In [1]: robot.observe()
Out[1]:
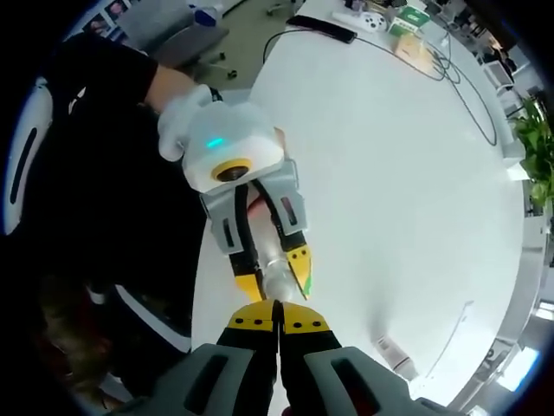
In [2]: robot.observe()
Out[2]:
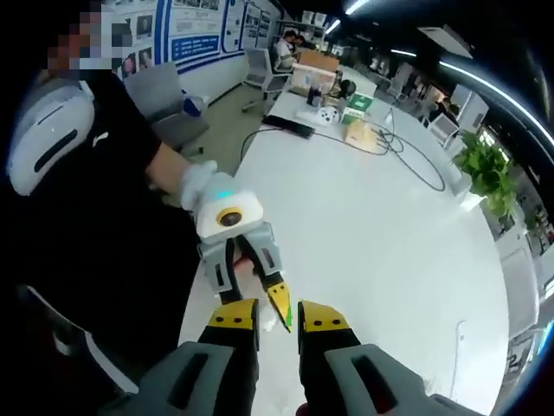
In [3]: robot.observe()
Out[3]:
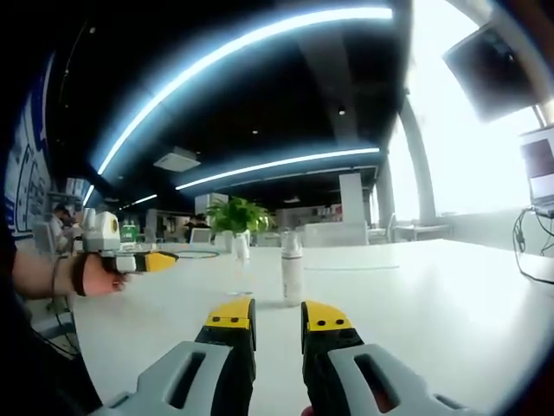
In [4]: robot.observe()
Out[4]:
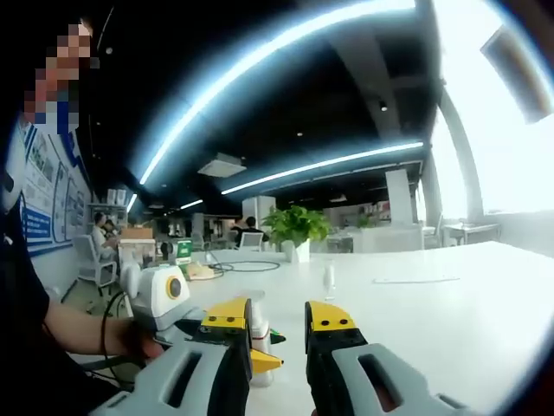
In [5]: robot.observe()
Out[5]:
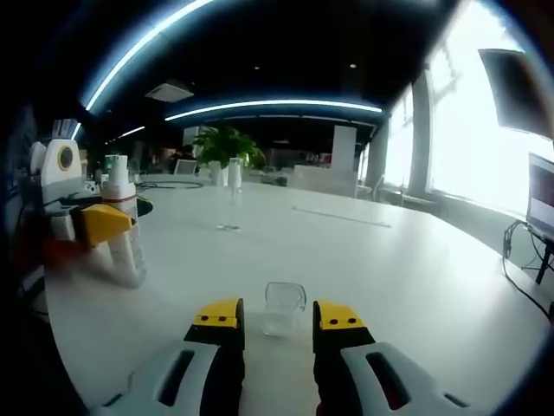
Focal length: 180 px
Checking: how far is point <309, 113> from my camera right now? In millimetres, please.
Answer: I'd estimate 4210 mm.
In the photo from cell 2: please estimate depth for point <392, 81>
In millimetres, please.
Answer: Point <392, 81> sits about 3434 mm away.
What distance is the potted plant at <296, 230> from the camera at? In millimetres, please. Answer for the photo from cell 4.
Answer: That's 936 mm.
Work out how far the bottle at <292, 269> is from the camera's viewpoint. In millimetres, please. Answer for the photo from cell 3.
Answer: It's about 279 mm away.
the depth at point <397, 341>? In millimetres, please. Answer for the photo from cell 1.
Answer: About 229 mm.
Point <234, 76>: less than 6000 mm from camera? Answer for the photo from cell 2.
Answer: Yes
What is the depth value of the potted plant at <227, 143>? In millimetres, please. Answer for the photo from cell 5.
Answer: It's about 812 mm away.
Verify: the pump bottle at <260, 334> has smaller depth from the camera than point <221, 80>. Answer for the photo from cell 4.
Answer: Yes
